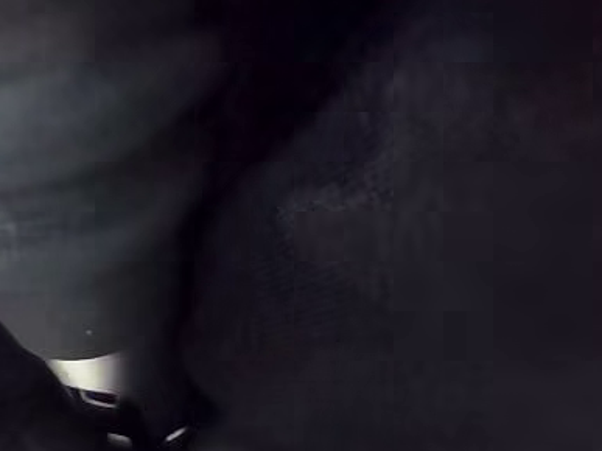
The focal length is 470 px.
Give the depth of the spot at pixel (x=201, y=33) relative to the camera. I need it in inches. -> ~2.2 inches
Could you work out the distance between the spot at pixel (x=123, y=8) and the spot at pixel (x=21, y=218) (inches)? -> ~1.1 inches
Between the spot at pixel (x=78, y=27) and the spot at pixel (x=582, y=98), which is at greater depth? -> the spot at pixel (x=582, y=98)
